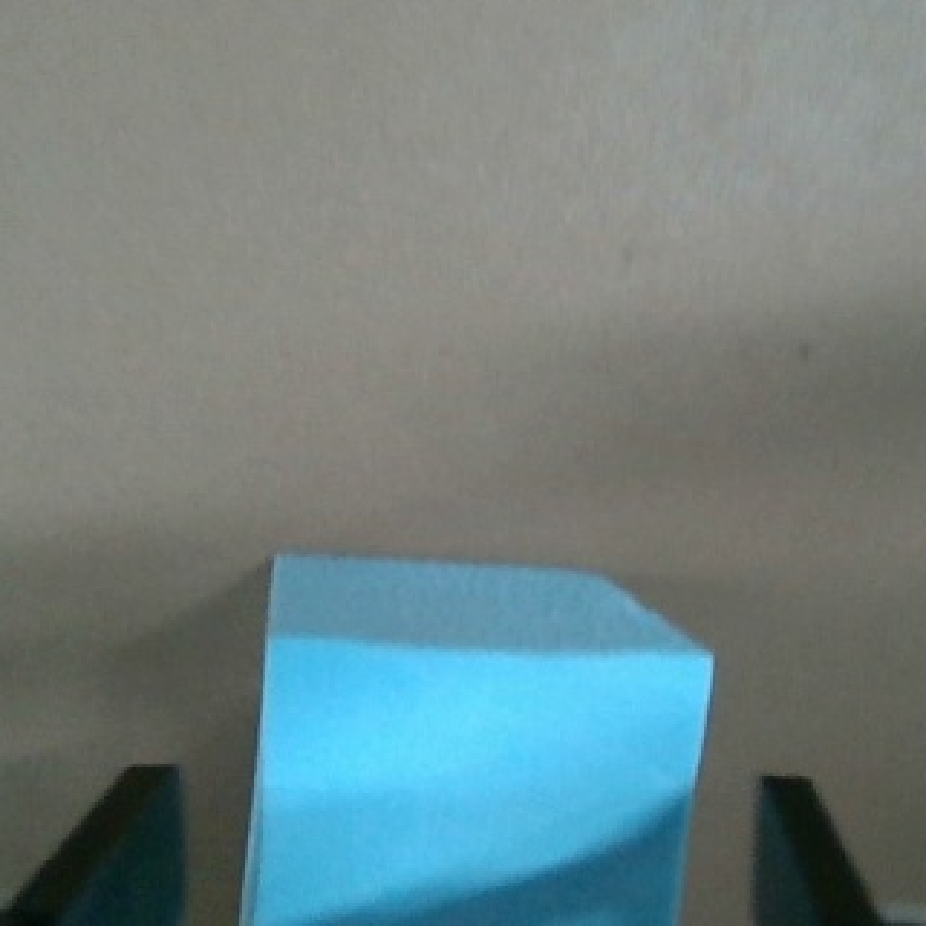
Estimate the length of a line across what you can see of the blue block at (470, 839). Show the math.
True span ≈ 5.4 cm
Edges: (256, 821), (681, 858)
Apparent span = √((681 - 256)² + (858 - 821)²) = 427 px
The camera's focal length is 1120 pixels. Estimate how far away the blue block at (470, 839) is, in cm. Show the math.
Depth = focal length · true span / apparent span = 1120 · 5.4 / 427 = 14.2 cm
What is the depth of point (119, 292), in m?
0.18
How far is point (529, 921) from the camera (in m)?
0.14
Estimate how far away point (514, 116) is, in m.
0.19
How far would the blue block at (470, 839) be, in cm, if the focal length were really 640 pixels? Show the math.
Depth = focal length · true span / apparent span = 640 · 5.4 / 427 = 8.1 cm
